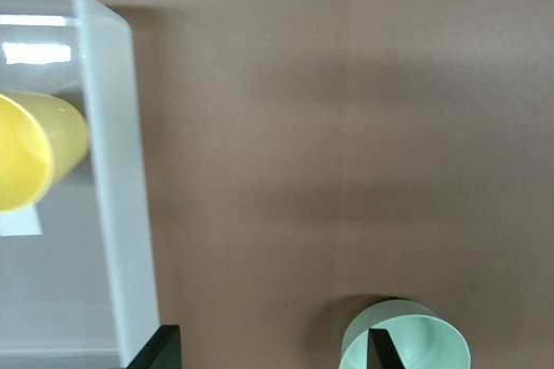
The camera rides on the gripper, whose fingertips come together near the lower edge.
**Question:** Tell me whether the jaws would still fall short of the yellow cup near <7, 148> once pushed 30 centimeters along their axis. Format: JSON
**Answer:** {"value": false}

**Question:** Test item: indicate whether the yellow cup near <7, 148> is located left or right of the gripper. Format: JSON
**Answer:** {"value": "left"}

